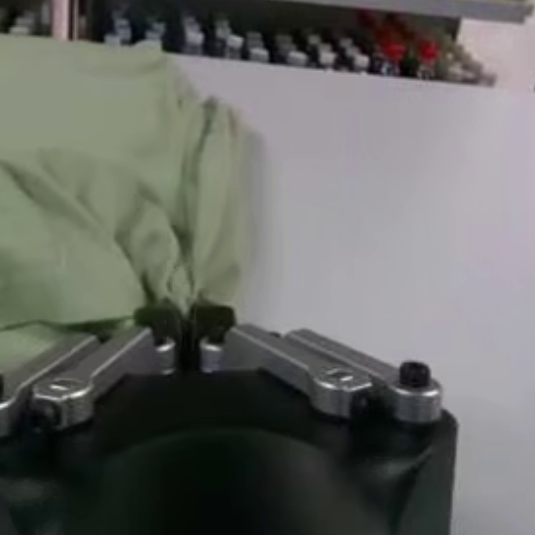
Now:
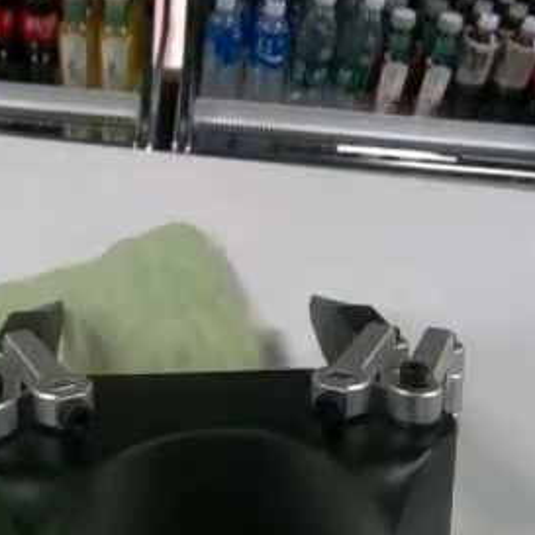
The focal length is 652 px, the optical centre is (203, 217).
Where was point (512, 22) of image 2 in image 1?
[347, 59]
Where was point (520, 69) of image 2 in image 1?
hidden
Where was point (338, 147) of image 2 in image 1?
hidden
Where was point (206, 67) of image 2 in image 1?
hidden
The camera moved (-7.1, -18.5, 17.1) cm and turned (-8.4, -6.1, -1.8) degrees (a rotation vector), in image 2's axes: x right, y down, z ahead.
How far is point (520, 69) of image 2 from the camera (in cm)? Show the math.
Same point in image 1: hidden, so can't triangulate
Estimated depth ≈ 111.7 cm
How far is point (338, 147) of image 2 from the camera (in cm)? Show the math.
Same point in image 1: hidden, so can't triangulate
Estimated depth ≈ 111.4 cm
